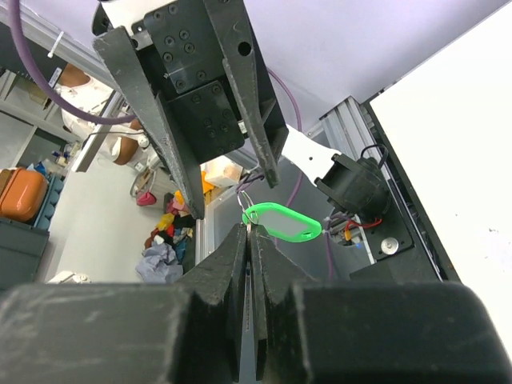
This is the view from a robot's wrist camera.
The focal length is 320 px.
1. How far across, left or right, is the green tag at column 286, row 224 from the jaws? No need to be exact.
2cm to the right.
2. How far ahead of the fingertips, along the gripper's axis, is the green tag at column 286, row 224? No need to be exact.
1cm.
